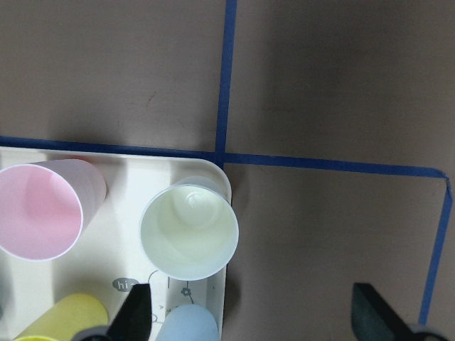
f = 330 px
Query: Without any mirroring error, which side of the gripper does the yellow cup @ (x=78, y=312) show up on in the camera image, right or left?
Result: left
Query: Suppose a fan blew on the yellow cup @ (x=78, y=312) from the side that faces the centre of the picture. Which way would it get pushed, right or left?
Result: left
